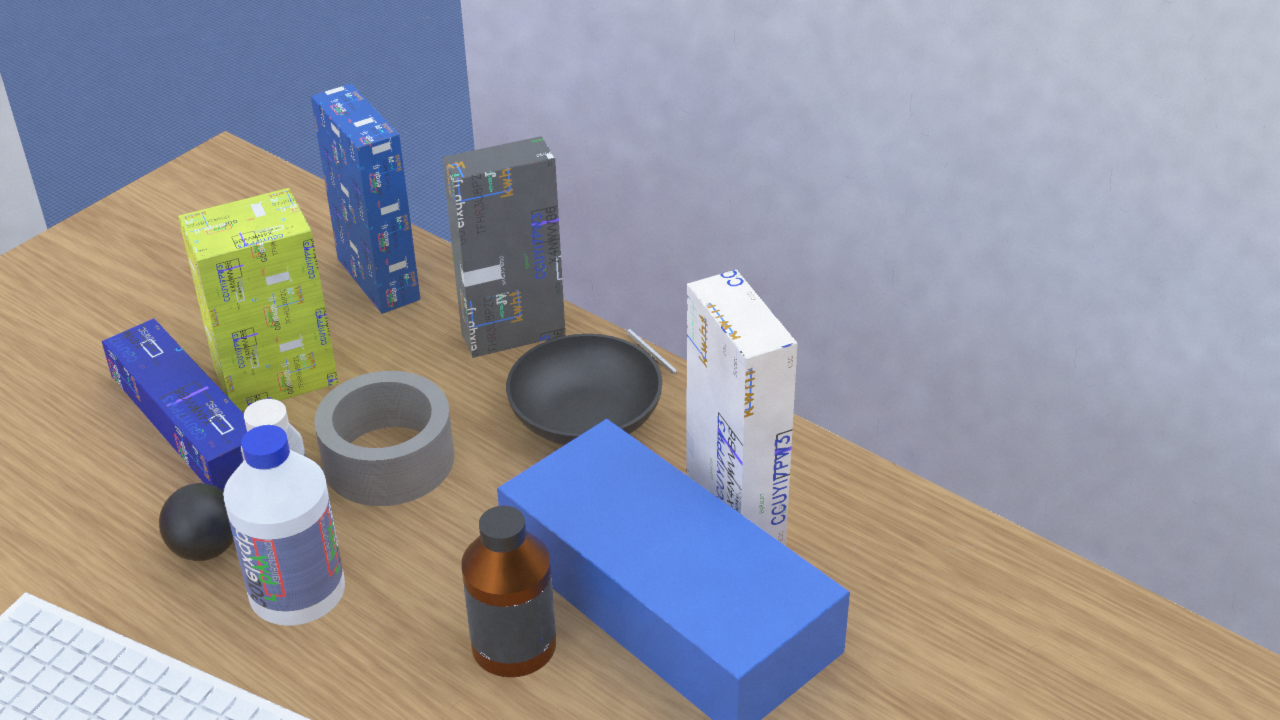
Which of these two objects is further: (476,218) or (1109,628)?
(476,218)

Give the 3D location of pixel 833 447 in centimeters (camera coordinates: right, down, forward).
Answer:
(15.2, 6.9, 130.8)

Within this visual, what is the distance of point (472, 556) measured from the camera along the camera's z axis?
109.5cm

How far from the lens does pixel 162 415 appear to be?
1302 mm

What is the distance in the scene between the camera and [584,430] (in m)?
1.32

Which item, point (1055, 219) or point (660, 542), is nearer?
point (660, 542)

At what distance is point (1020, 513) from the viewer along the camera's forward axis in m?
1.75

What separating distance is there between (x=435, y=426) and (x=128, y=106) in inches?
77.33

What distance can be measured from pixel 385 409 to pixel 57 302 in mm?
354

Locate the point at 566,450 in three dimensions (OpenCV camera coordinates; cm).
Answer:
(-5.4, 6.6, 121.8)

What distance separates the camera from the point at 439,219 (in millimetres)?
2714

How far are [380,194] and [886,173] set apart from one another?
1.707ft

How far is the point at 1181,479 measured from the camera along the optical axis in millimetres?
1586

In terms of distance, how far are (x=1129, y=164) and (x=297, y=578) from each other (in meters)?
0.79

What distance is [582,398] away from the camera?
1.35 m

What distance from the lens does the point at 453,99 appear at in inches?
118.09

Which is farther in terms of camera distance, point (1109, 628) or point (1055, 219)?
point (1055, 219)
